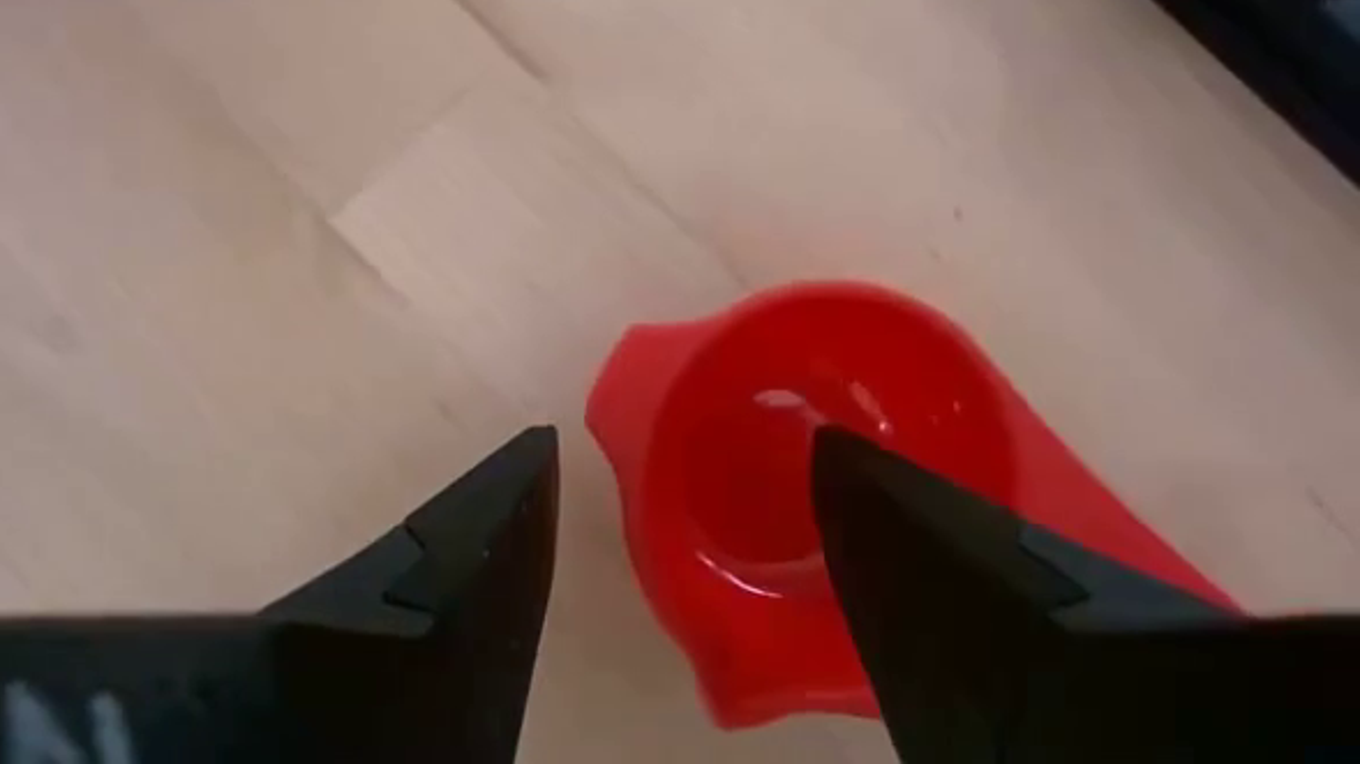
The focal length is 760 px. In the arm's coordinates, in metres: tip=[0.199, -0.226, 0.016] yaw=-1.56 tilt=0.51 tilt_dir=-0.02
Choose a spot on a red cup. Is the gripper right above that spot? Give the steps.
Red cup: pixel (749, 476)
Where the gripper would land: (679, 476)
Error right in the image ≈ 0.013 m
Error up in the image ≈ 0.000 m
Image right, in the arm's axes = (cos(yaw), sin(yaw)) = (cos(-1.56), sin(-1.56)) = (0.011, -1.000)
Image up, in the arm's axes = (-sin(yaw), cos(yaw)) = (1.000, 0.011)
Move = error right * image right + error up * image up = 0.013 * (0.011, -1.000) + 0.000 * (1.000, 0.011) = (0.000, -0.013) m
Goal = tip + move = (0.199, -0.226) + (0.000, -0.013) = (0.199, -0.239) m
Length of the move = sqrt(0.000^2 + (-0.013)^2) = 0.013 m
Lined up (within 0.02 m)? 0.013 < 0.02, so yes
